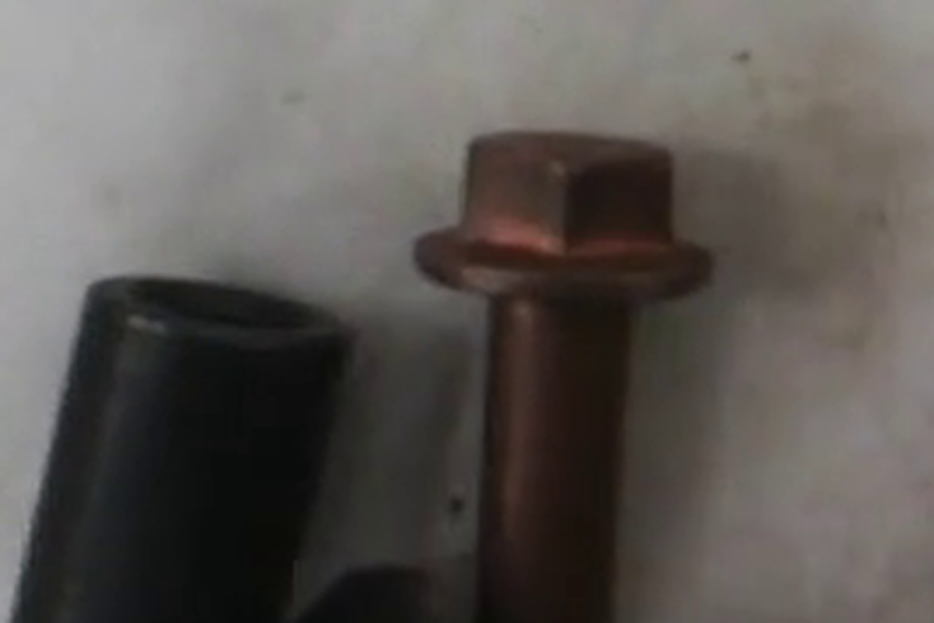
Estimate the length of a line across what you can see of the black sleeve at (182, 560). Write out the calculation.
Actual span ≈ 1.7 cm
Edge pixels: (34, 525), (293, 587)
Span in pixels = √((293 − 34)² + (587 − 525)²) = 266 px
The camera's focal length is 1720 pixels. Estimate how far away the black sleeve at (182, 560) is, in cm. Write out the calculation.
Depth = focal length × actual span ÷ span in pixels = 1720 × 1.7 ÷ 266 = 11.0 cm
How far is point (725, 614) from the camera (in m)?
0.125
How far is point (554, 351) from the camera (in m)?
0.112
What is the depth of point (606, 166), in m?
0.109
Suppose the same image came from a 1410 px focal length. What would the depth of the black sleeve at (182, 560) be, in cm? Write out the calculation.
Depth = focal length × actual span ÷ span in pixels = 1410 × 1.7 ÷ 266 = 9.0 cm
